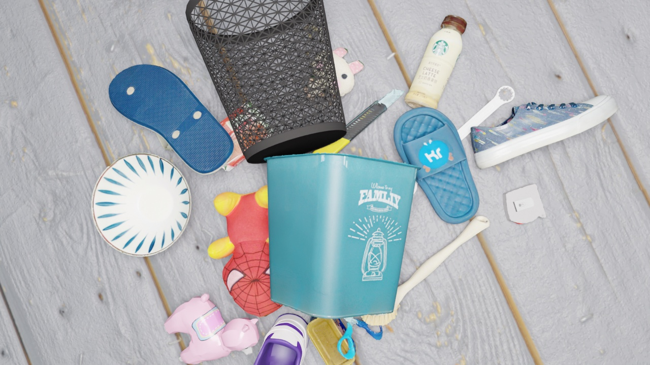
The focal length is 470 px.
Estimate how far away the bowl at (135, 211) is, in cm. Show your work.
Edge pixels: (141, 153), (141, 256)
Real size across the line of sight: about 18.2 cm
Apparent size = 256 - 153 = 103 px
Distance = focal length * real size / apparent size = 470 * 18.2 / 103 = 83.0 cm
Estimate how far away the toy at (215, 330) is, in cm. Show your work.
Edge pixels: (164, 328), (258, 329)
Real size across the line of sight: about 15.9 cm
Apparent size = sqrt((258 - 164)^2 + (329 - 328)^2) = 94 px
Distance = focal length * real size / apparent size = 470 * 15.9 / 94 = 79.5 cm
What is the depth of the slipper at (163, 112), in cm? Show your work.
Edge pixels: (119, 73), (229, 157)
Real size across the line of sight: about 24.7 cm
Apparent size = sqrt((229 - 119)^2 + (157 - 73)^2) = 138 px
Distance = focal length * real size / apparent size = 470 * 24.7 / 138 = 84.1 cm
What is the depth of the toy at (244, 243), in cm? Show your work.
Edge pixels: (233, 192), (248, 313)
Real size across the line of sight: about 20.8 cm
Apparent size = sqrt((248 - 233)^2 + (313 - 192)^2) = 122 px
Distance = focal length * real size / apparent size = 470 * 20.8 / 122 = 80.1 cm
